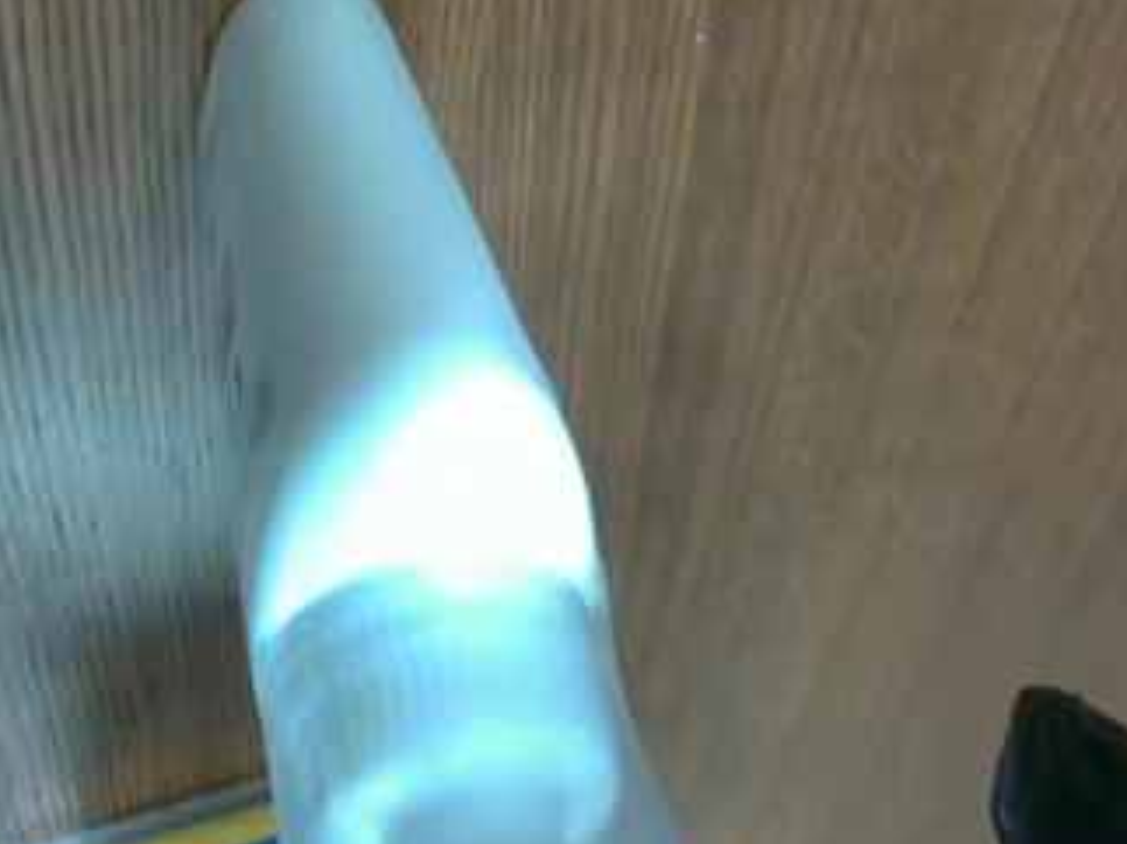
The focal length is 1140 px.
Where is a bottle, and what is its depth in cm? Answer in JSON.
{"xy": [477, 828], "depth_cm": 8.0}
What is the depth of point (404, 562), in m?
0.090
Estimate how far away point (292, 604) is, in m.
0.093
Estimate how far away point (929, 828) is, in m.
0.393
